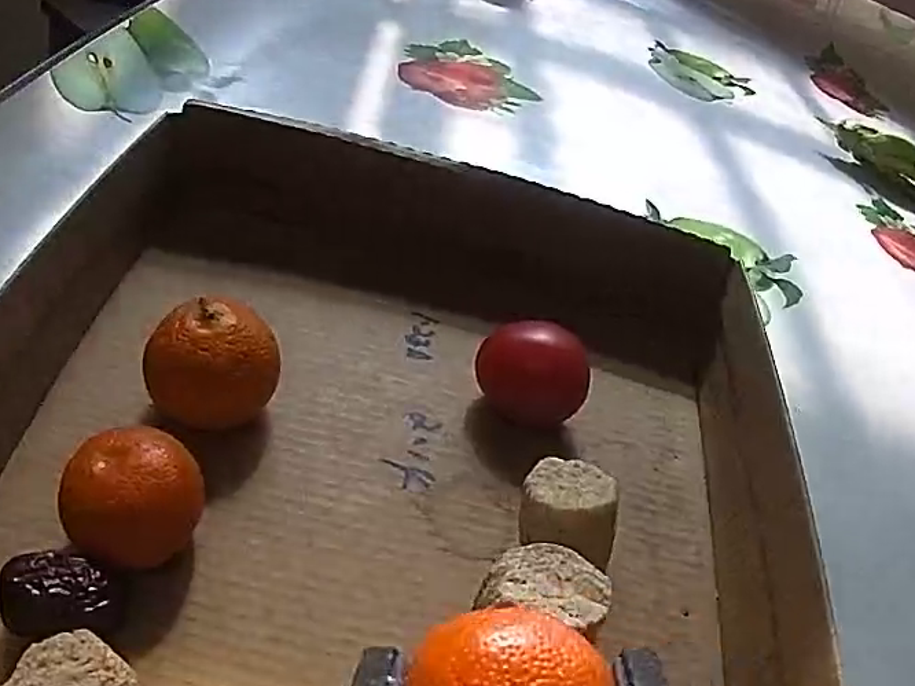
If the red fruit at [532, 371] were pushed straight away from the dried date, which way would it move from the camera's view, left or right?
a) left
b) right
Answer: b)
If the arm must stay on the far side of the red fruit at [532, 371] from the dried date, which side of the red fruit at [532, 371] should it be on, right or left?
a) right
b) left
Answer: a)
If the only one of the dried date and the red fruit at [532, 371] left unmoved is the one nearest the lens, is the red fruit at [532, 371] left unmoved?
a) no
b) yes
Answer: a)
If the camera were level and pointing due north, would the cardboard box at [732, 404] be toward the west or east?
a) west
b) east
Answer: b)
